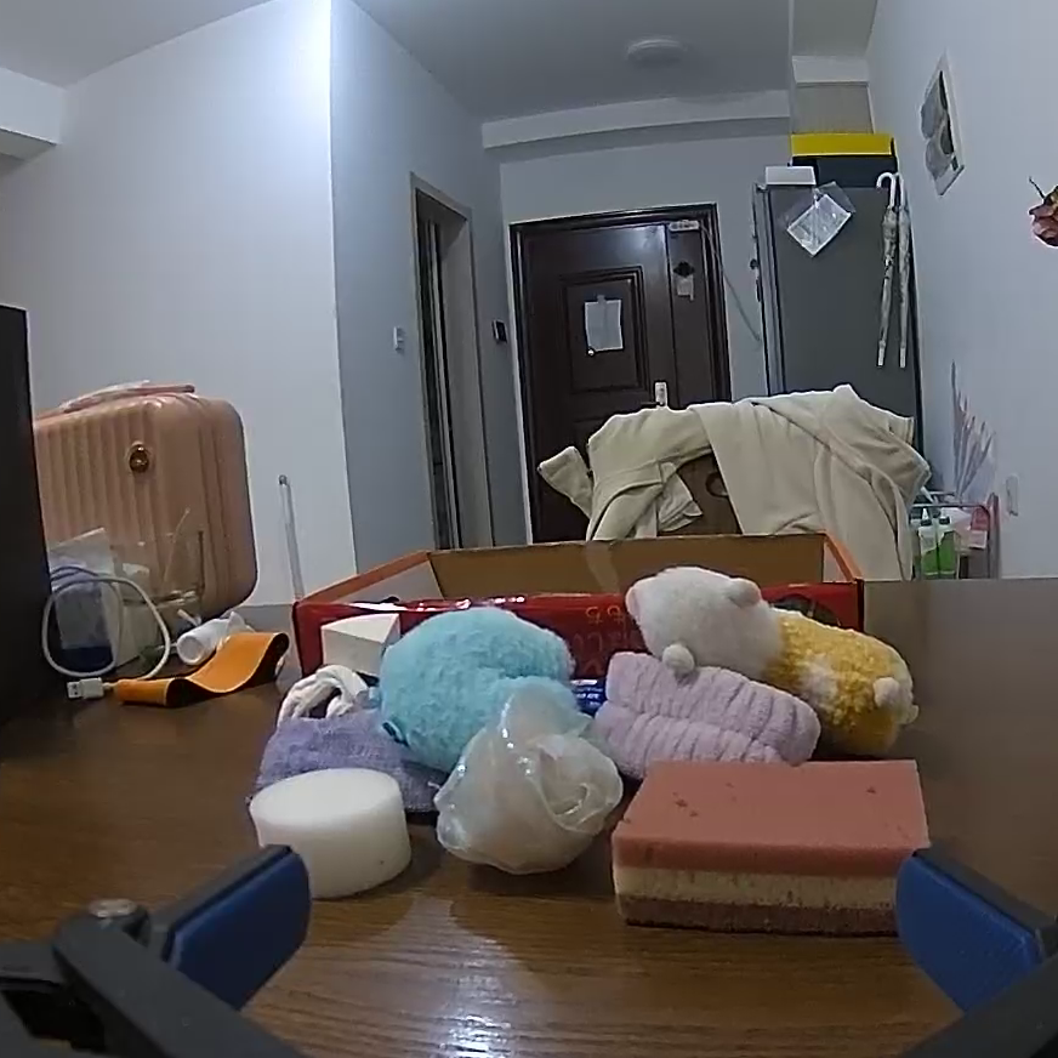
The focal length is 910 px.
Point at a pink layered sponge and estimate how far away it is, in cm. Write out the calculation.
Pixel: (768, 842)
Edge pixels: (612, 848), (925, 848)
Size in the image = 925 - 612 = 313 px
True size: about 9.6 cm
Depth = focal length * true size / size in the image = 910 * 9.6 / 313 = 27.9 cm
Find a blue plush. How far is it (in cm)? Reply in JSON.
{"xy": [471, 672], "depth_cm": 36.9}
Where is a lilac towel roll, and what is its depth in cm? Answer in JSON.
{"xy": [707, 727], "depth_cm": 35.5}
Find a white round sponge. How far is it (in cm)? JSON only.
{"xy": [334, 830], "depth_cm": 30.7}
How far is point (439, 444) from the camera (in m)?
4.003
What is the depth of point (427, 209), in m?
3.747
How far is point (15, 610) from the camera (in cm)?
60.0
